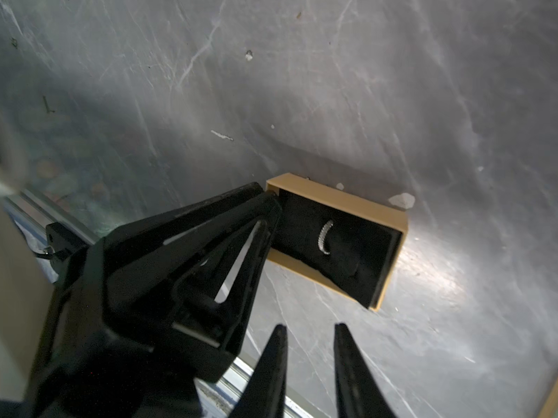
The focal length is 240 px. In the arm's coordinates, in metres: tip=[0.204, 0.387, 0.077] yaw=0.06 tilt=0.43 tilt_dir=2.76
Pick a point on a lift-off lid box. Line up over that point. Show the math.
Lift-off lid box: at (339, 203)
Where the gripper would land: (336, 274)
Error right in the picture ≈ -0.001 m
Error up in the picture ≈ 0.039 m
Picture right, in the arm's axes = (cos(yaw), sin(yaw)) = (cos(0.06), sin(0.06)) = (0.998, 0.060)
Picture up, in the arm's axes = (-sin(yaw), cos(yaw)) = (-0.060, 0.998)
Move = error right · picture right + error up · picture up = -0.001 · (0.998, 0.060) + 0.039 · (-0.060, 0.998) = (-0.003, 0.039) m
Goal = tip + move = (0.204, 0.387) + (-0.003, 0.039) = (0.201, 0.426) m
Distance to move = √((-0.003)² + 0.039²) = 0.039 m
Lined up already (within 0.02 m)? 0.039 ≥ 0.02, so no
